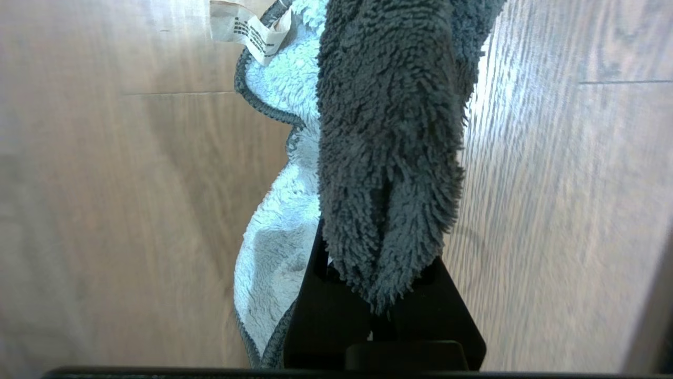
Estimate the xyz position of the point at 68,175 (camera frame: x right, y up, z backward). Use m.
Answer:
(-0.279, 0.010, -0.352)

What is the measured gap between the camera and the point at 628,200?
0.994ft

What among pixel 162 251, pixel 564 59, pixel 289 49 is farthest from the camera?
pixel 162 251

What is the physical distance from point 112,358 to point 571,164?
573mm

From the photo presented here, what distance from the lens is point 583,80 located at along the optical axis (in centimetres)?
27.5

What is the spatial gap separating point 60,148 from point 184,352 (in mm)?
272

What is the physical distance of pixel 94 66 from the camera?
12.33 inches

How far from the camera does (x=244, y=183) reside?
0.333 m

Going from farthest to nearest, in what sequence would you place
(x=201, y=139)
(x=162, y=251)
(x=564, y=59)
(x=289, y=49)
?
(x=162, y=251) → (x=201, y=139) → (x=564, y=59) → (x=289, y=49)

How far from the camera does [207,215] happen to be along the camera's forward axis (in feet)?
1.144

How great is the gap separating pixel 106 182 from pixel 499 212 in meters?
0.394

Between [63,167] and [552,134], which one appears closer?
[552,134]

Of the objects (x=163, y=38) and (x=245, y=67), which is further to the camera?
(x=163, y=38)

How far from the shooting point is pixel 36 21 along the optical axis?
306 millimetres

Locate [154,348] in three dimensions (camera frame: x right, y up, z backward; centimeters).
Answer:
(-22.5, -20.4, -41.7)

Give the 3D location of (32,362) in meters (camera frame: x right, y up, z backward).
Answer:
(-0.409, -0.242, -0.453)

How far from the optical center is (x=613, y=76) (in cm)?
27.3

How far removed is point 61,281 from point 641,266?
2.069 feet

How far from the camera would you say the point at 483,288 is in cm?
34.4

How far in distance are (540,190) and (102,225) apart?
448 millimetres

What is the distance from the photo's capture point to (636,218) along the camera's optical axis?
0.306 metres

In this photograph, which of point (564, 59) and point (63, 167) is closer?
point (564, 59)

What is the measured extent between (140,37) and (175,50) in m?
0.033
